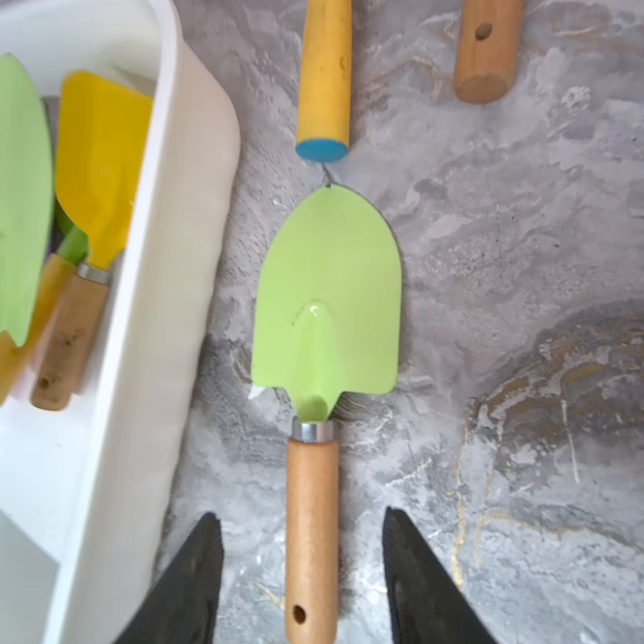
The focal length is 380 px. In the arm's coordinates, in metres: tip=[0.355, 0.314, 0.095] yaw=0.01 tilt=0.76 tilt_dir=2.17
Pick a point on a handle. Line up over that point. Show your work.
Handle: at (492, 13)
Where the gripper would land: (394, 468)
Offset right in the picture ~ 0.050 m
Offset up in the picture ~ 0.163 m
Picture right, in the arm's axes = (cos(yaw), sin(yaw)) = (cos(0.01), sin(0.01)) = (1.000, 0.010)
Picture up, in the arm's axes = (-sin(yaw), cos(yaw)) = (-0.010, 1.000)
Move = offset right * picture right + offset up * picture up = 0.050 * (1.000, 0.010) + 0.163 * (-0.010, 1.000) = (0.048, 0.164) m
Goal = tip + move = (0.355, 0.314) + (0.048, 0.164) = (0.403, 0.478) m
Length of the move = sqrt(0.048**2 + 0.164**2) = 0.171 m
Lined up before the move (within 0.02 m)? 0.171 >= 0.02, so no
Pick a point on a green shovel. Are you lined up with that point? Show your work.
Green shovel: at (327, 316)
Where the gripper would land: (394, 468)
Offset right in the picture ~ -0.024 m
Offset up in the picture ~ 0.062 m
Picture right, in the arm's axes = (cos(yaw), sin(yaw)) = (cos(0.01), sin(0.01)) = (1.000, 0.010)
Picture up, in the arm's axes = (-sin(yaw), cos(yaw)) = (-0.010, 1.000)
Move = offset right * picture right + offset up * picture up = -0.024 * (1.000, 0.010) + 0.062 * (-0.010, 1.000) = (-0.025, 0.062) m
Goal = tip + move = (0.355, 0.314) + (-0.025, 0.062) = (0.330, 0.376) m
Length of the move = sqrt((-0.025)**2 + 0.062**2) = 0.067 m
Lined up (within 0.02 m)? 0.067 >= 0.02, so no
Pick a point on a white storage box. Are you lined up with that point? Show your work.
White storage box: at (34, 579)
Where the gripper would land: (394, 468)
Offset right in the picture ~ -0.239 m
Offset up in the picture ~ -0.090 m
Picture right, in the arm's axes = (cos(yaw), sin(yaw)) = (cos(0.01), sin(0.01)) = (1.000, 0.010)
Picture up, in the arm's axes = (-sin(yaw), cos(yaw)) = (-0.010, 1.000)
Move = offset right * picture right + offset up * picture up = -0.239 * (1.000, 0.010) + (-0.090) * (-0.010, 1.000) = (-0.238, -0.092) m
Goal = tip + move = (0.355, 0.314) + (-0.238, -0.092) = (0.117, 0.222) m
Length of the move = sqrt((-0.238)**2 + (-0.092)**2) = 0.255 m
Lined up (within 0.02 m)? 0.255 >= 0.02, so no
